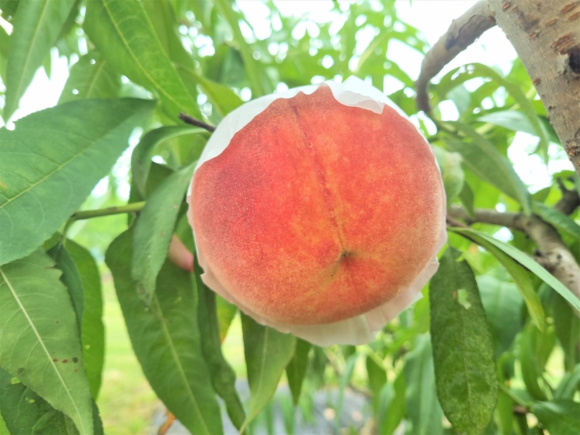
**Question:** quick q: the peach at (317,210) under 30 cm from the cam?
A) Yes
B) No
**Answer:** A

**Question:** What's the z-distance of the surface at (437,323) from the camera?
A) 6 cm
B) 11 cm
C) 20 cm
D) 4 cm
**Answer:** C

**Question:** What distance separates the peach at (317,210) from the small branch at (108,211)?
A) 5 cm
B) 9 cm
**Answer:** B

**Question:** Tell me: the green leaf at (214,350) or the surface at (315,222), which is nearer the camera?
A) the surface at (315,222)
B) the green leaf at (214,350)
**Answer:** A

